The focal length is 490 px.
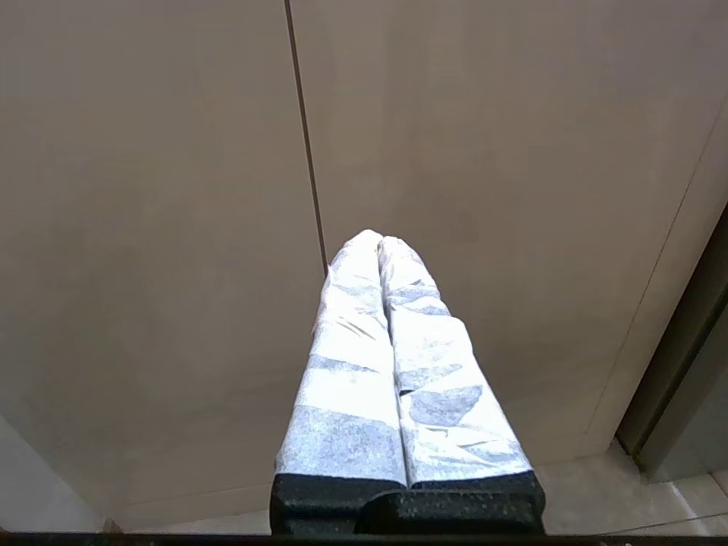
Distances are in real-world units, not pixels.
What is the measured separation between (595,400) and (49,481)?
986 millimetres

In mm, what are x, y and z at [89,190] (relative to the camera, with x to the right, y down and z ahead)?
(-293, -88, 507)

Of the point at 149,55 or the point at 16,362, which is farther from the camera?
the point at 16,362

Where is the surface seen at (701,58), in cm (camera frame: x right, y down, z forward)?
(35.1, -22.5, 53.9)

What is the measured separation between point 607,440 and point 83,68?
3.607 feet

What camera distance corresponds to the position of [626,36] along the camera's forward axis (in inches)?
20.04

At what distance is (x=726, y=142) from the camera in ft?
2.018

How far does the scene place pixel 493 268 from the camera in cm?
68.1

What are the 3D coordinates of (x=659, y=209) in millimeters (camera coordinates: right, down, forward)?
(382, -82, 665)

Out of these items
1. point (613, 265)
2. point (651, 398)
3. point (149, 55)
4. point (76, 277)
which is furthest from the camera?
point (651, 398)

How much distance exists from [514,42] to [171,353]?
572mm

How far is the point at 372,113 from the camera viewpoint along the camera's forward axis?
51.2 centimetres

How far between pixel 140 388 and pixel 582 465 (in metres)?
0.884

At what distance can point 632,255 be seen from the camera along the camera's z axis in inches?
27.94

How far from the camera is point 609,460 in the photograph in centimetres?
105.0

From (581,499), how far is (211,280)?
852 millimetres

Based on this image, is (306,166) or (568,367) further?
(568,367)

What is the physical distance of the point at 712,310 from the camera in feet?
2.511

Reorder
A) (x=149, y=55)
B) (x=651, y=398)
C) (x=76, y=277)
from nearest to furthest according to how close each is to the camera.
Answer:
(x=149, y=55), (x=76, y=277), (x=651, y=398)

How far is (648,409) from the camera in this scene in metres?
0.945

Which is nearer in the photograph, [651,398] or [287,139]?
[287,139]

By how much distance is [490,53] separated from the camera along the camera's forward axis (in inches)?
19.46

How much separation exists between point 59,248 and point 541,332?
2.223ft
